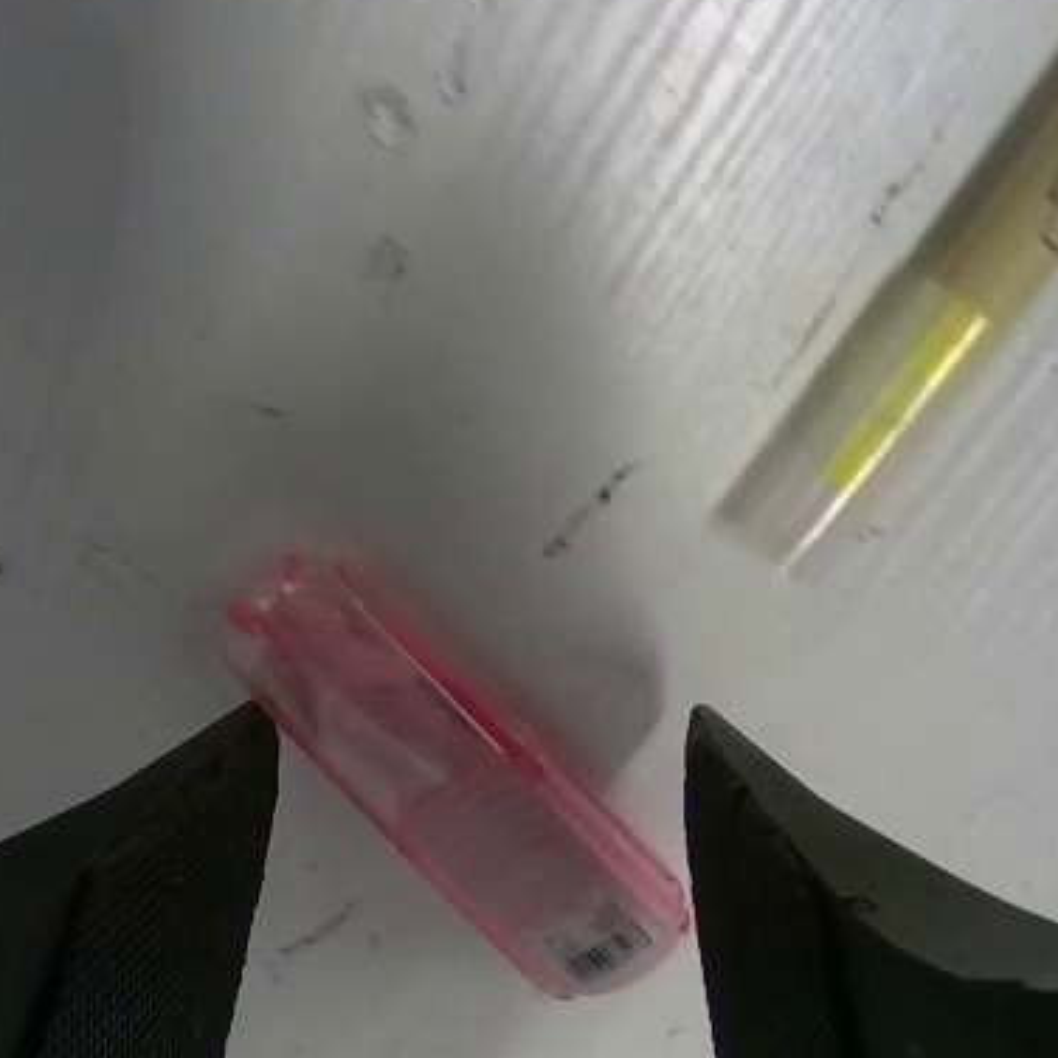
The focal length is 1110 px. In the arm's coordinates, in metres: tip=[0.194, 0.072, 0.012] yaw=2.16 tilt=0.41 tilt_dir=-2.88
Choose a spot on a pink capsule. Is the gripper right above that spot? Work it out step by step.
Pink capsule: pixel (457, 772)
Spot straight below the gripper: (474, 727)
Error right in the image ≈ -0.004 m
Error up in the image ≈ -0.004 m
Image right, in the arm's axes = (cos(yaw), sin(yaw)) = (cos(2.16), sin(2.16)) = (-0.556, 0.831)
Image up, in the arm's axes = (-sin(yaw), cos(yaw)) = (-0.831, -0.556)
Move = error right * image right + error up * image up = -0.004 * (-0.556, 0.831) + (-0.004) * (-0.831, -0.556) = (0.006, -0.001) m
Target = tip + move = (0.194, 0.072) + (0.006, -0.001) = (0.200, 0.071) m
Length of the move = sqrt(0.006^2 + (-0.001)^2) = 0.006 m
Lined up (within 0.02 m)? 0.006 < 0.02, so yes
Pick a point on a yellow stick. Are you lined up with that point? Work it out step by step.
Yellow stick: pixel (1028, 223)
Spot straight below the gripper: (474, 727)
Error right in the image ≈ 0.063 m
Error up in the image ≈ 0.065 m
Image right, in the arm's axes = (cos(yaw), sin(yaw)) = (cos(2.16), sin(2.16)) = (-0.556, 0.831)
Image up, in the arm's axes = (-sin(yaw), cos(yaw)) = (-0.831, -0.556)
Move = error right * image right + error up * image up = 0.063 * (-0.556, 0.831) + 0.065 * (-0.831, -0.556) = (-0.089, 0.016) m
Target = tip + move = (0.194, 0.072) + (-0.089, 0.016) = (0.105, 0.088) m
Length of the move = sqrt((-0.089)^2 + 0.016^2) = 0.090 m
Lined up (within 0.02 m)? 0.090 >= 0.02, so no
